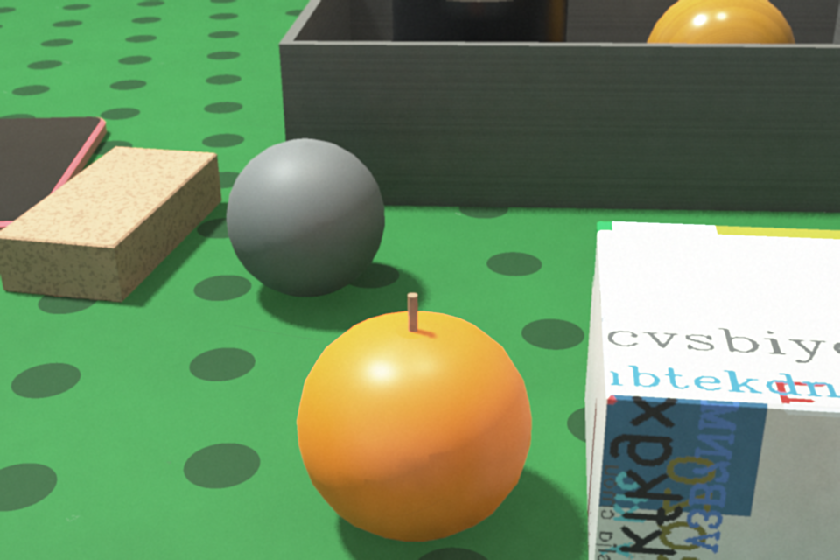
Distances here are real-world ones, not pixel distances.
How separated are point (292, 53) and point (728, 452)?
0.970 feet

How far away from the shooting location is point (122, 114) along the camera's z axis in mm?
627

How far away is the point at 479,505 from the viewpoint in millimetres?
271

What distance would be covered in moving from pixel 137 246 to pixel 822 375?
0.896ft

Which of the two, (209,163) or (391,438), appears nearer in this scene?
(391,438)

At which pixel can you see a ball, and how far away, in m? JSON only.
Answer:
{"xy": [305, 218], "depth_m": 0.383}

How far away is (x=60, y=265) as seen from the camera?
1.359 feet

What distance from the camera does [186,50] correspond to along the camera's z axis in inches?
29.67

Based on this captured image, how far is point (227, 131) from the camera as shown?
597mm

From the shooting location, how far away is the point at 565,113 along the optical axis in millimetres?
475

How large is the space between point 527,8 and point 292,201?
0.178 metres

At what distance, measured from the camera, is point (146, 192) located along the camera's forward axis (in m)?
0.453

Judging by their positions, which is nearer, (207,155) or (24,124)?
(207,155)

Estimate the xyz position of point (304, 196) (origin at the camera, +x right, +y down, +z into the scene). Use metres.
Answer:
(-0.041, -0.030, 0.383)

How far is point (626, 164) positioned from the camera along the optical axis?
0.484m

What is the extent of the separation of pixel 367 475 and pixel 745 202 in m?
0.288

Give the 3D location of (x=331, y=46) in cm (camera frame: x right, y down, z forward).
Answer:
(-3.8, -10.1, 46.9)

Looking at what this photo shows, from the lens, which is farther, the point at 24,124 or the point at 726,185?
the point at 24,124
